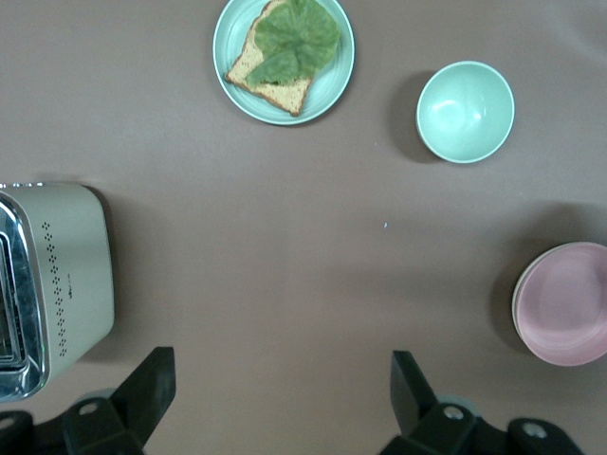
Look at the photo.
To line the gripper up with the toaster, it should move 29.2 centimeters to the left and 0.0 centimeters up.
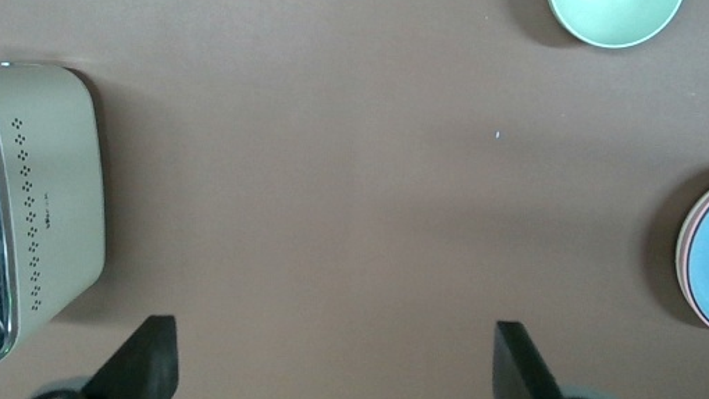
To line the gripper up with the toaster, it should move 27.8 centimeters to the left and 1.5 centimeters up.
